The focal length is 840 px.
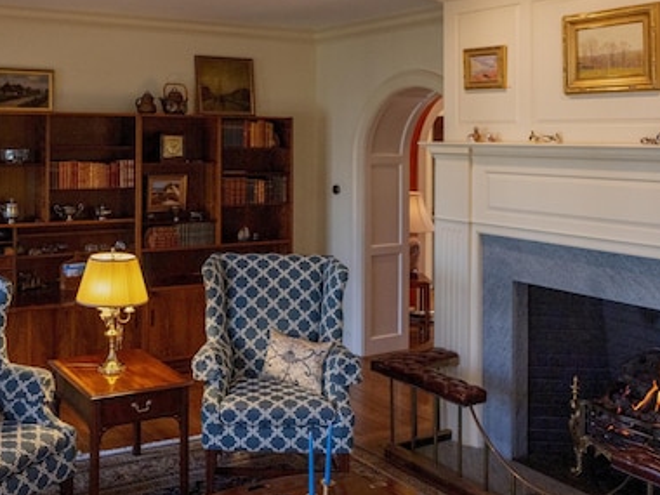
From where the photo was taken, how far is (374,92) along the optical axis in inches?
255

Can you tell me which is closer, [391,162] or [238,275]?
[238,275]

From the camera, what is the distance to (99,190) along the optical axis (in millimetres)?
6125

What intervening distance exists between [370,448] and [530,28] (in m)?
2.46

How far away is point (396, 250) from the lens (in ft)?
23.2

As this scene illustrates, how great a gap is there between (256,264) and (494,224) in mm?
1329

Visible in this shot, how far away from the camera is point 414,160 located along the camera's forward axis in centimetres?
835

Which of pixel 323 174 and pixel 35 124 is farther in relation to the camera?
pixel 323 174

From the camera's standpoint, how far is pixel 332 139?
22.9 feet

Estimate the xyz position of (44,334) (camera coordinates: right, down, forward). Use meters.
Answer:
(-1.96, 0.60, 5.60)

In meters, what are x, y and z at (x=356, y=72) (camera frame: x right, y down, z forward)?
(0.21, -1.40, 6.65)

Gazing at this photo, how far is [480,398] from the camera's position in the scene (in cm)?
423

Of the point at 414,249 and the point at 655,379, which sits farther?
the point at 414,249

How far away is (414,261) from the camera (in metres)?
8.16

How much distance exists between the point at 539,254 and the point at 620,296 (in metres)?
0.50

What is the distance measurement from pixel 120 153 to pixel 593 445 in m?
3.78

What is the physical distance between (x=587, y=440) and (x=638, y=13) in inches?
83.9

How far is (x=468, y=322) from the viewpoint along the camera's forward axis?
495 cm

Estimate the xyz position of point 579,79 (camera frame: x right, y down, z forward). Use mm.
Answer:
(1230, -841, 4276)

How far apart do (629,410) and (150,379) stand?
2.36 metres

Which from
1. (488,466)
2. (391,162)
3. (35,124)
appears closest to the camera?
(488,466)

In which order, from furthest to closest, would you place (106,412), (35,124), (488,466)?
(35,124) > (488,466) > (106,412)

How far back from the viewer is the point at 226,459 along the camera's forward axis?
4523 mm
